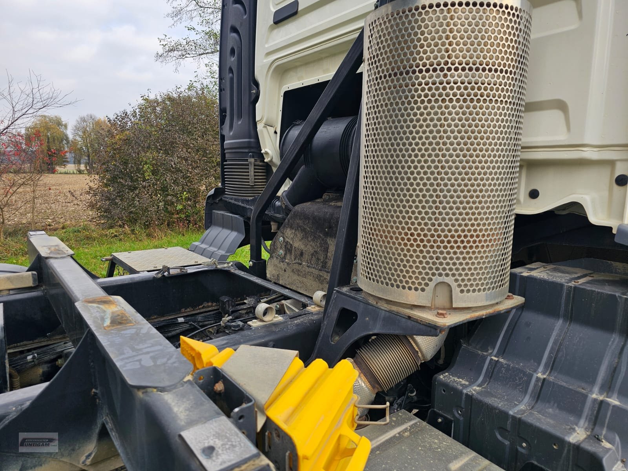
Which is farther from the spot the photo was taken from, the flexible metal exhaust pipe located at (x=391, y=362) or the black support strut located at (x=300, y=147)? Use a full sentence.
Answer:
Between the flexible metal exhaust pipe located at (x=391, y=362) and the black support strut located at (x=300, y=147), the greater distance from the camera belongs to the black support strut.
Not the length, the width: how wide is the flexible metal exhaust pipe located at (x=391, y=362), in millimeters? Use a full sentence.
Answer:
From the image, the width of the flexible metal exhaust pipe located at (x=391, y=362) is estimated at 143 mm.
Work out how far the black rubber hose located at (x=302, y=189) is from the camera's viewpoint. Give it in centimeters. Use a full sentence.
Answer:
The distance between the lens and the black rubber hose located at (x=302, y=189) is 268.4 cm.
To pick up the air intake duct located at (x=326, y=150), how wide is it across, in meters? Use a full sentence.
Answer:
The true width of the air intake duct located at (x=326, y=150) is 0.283 m.
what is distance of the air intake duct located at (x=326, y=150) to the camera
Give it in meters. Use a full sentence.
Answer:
The air intake duct located at (x=326, y=150) sits 2.470 m from the camera.
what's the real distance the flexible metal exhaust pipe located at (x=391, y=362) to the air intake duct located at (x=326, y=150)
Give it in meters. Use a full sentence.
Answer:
Measured in 3D, the distance from the flexible metal exhaust pipe located at (x=391, y=362) to the air intake duct located at (x=326, y=150) is 1.001 m.
